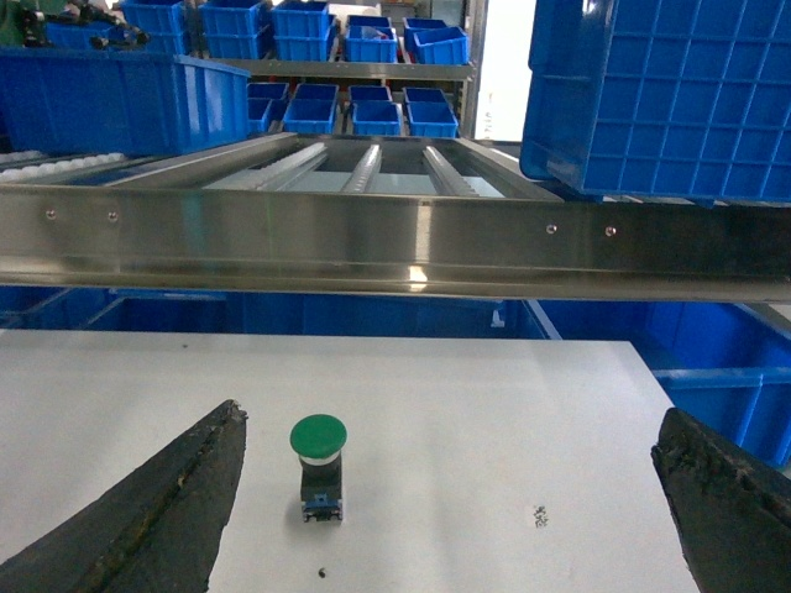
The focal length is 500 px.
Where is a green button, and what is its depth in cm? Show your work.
Location: (319, 433)
Edges: (291, 436), (346, 436)
Span in pixels = 346 - 291 = 55 px
Actual span ≈ 3.7 cm
Depth = focal length · actual span / span in pixels = 500 · 3.7 / 55 = 33.6 cm
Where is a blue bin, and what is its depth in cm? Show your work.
Location: (161, 104)
Edges: (122, 152), (125, 52)
Span in pixels = √((125 - 122)² + (152 - 52)²) = 100 px
Actual span ≈ 17.8 cm
Depth = focal length · actual span / span in pixels = 500 · 17.8 / 100 = 89.0 cm
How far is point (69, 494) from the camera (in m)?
0.368
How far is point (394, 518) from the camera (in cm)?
36.5
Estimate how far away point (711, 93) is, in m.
0.402
